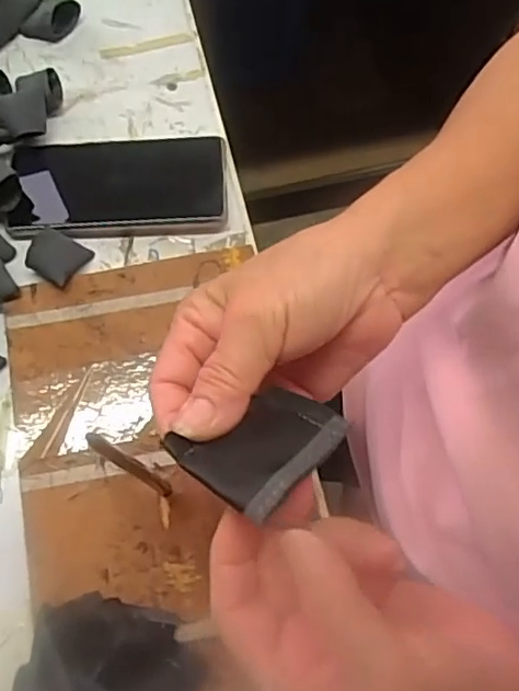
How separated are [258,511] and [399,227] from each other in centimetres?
12.8

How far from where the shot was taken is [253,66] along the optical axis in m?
0.972

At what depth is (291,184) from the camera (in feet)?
3.872

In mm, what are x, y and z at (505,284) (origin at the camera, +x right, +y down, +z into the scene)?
(101, -28, 302)

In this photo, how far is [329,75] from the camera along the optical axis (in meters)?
1.017

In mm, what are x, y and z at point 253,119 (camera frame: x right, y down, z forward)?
(-18, -378, 1088)

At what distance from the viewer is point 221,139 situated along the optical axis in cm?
48.9

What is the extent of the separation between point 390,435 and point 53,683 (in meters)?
0.234

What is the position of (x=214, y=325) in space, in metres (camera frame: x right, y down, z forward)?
(-0.021, -0.010, 0.272)

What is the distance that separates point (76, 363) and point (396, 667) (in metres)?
0.289

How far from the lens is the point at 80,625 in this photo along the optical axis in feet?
1.203

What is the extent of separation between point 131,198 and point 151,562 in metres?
0.253

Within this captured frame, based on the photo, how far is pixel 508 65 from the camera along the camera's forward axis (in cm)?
33.4

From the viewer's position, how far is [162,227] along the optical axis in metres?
0.472

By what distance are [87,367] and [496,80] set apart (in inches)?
11.22

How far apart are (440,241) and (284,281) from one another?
7.5 centimetres

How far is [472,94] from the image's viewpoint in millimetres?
337

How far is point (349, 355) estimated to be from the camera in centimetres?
28.2
